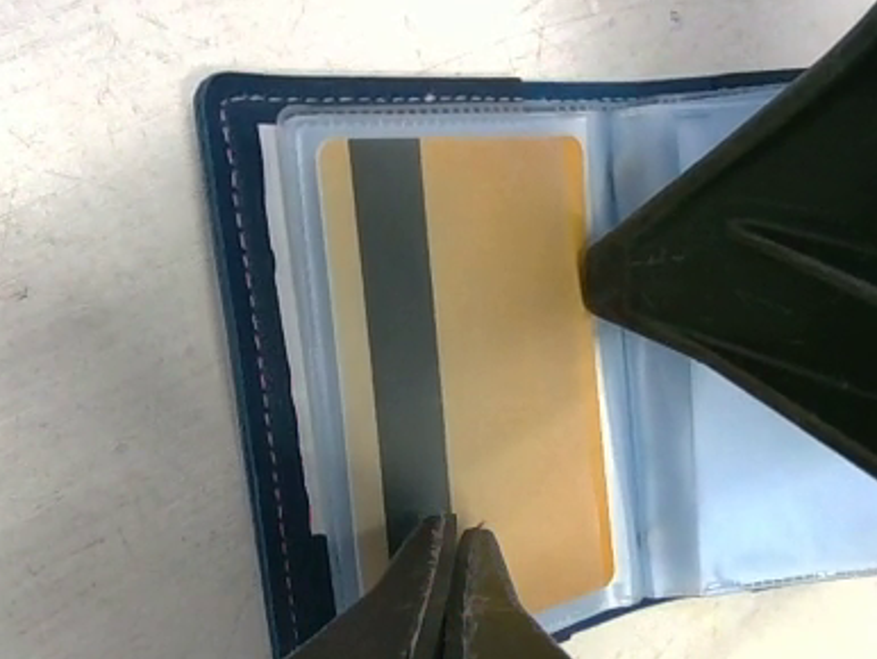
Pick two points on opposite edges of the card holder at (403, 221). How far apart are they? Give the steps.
Actual size ≈ 10.1 cm
Edges: (551, 84), (624, 608)
Size in pixels = √((624 − 551)² + (608 − 84)²) = 529 px
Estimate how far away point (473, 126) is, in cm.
15.0
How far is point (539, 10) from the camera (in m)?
0.16
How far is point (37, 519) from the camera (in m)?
0.12
